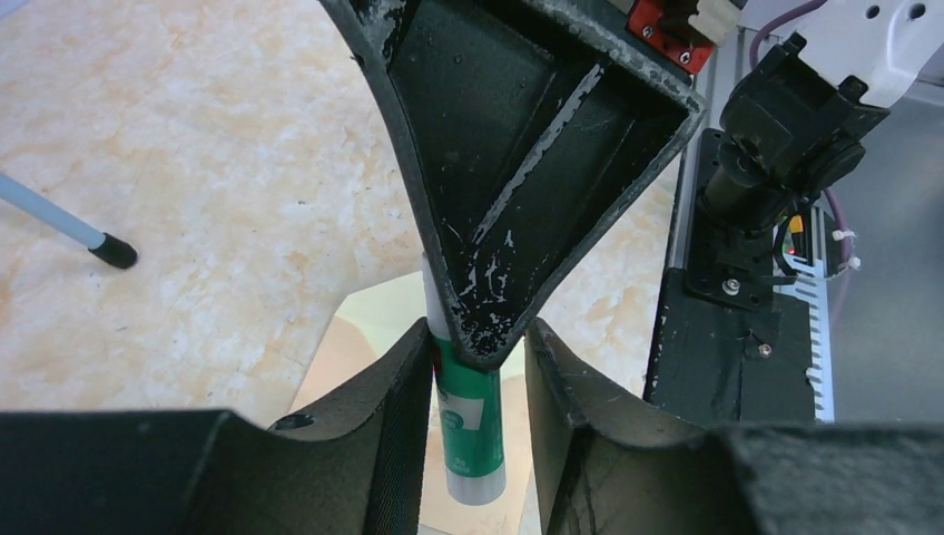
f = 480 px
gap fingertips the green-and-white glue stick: 2 cm.
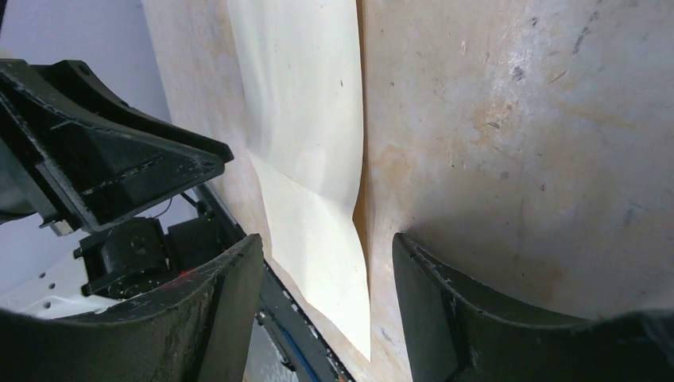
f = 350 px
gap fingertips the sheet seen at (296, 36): 10 cm.
